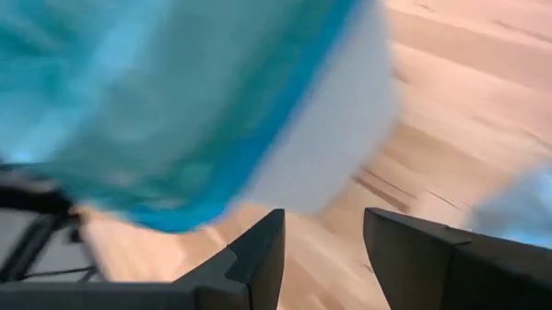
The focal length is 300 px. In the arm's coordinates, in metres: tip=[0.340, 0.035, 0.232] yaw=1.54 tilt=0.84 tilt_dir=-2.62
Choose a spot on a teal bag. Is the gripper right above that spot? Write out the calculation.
Teal bag: at (154, 86)
Going straight down, the gripper lands at: (422, 251)
Error right in the image: about -0.064 m
Error up in the image: about 0.057 m
Image right, in the arm's axes = (cos(yaw), sin(yaw)) = (cos(1.54), sin(1.54)) = (0.031, 1.000)
Image up, in the arm's axes = (-sin(yaw), cos(yaw)) = (-1.000, 0.031)
Move = error right * image right + error up * image up = -0.064 * (0.031, 1.000) + 0.057 * (-1.000, 0.031) = (-0.059, -0.062) m
Target = tip + move = (0.340, 0.035) + (-0.059, -0.062) = (0.281, -0.027) m
Length of the move = sqrt((-0.059)^2 + (-0.062)^2) = 0.086 m
Lined up (within 0.02 m)? 0.086 >= 0.02, so no
